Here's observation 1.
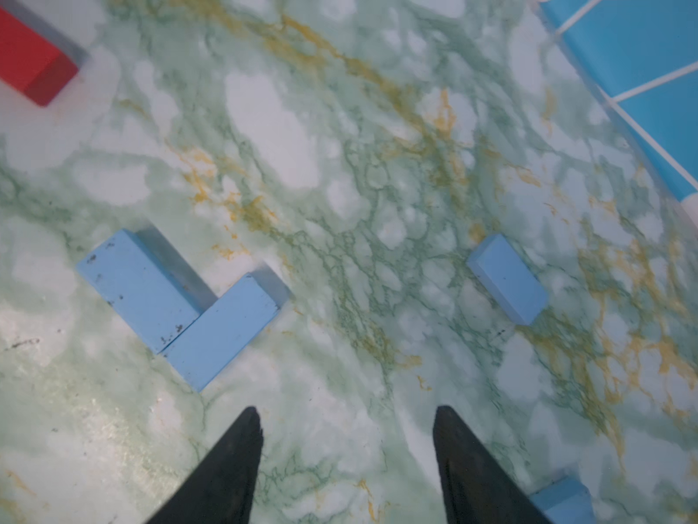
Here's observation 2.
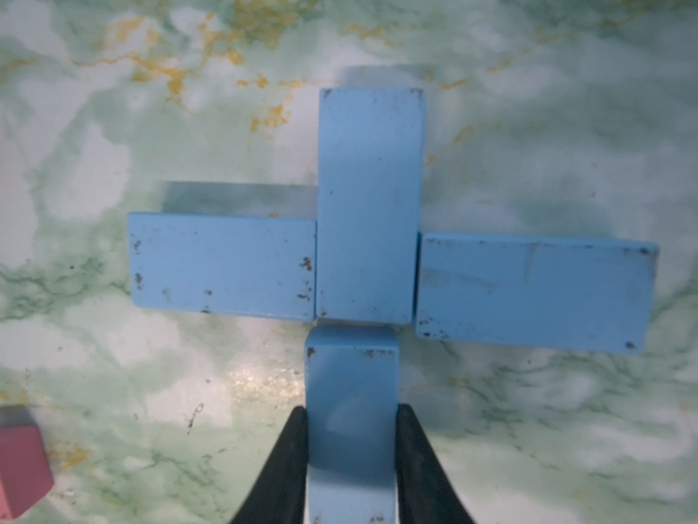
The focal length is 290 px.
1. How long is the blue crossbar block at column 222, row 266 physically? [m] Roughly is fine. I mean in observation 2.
0.06 metres
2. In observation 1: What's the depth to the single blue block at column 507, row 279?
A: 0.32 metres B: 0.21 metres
B
